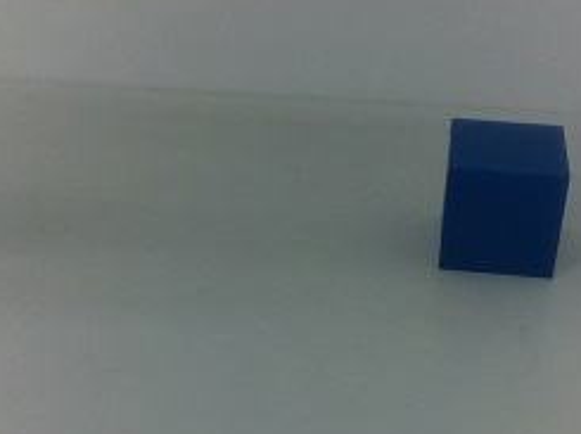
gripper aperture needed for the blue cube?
0.048 meters
